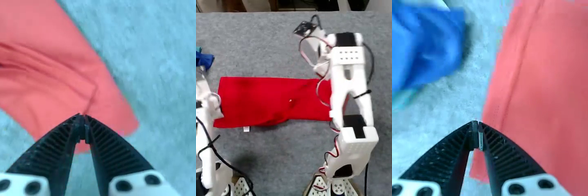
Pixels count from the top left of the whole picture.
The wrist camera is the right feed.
For the log: distance between the blue shirt @ 404,52 and the spot at pixel 470,39, in inches? Number only.

2.2

Does the spot at pixel 470,39 appear closer to the camera than the blue shirt @ 404,52 in this picture? Answer yes or no.

no

Depth reading at the spot at pixel 421,132, in inches? Number only.

6.0

Does the spot at pixel 570,110 lie farther from the camera than the spot at pixel 514,164? Answer yes or no.

yes

Looking at this photo, what's the depth of the spot at pixel 506,141, in inches? Number only.

4.2

What's the distance to the spot at pixel 563,32 from the camera position, in inches? Number only.

5.6

Estimate depth: the spot at pixel 419,108. Report lengths in inches. Number only.

5.9

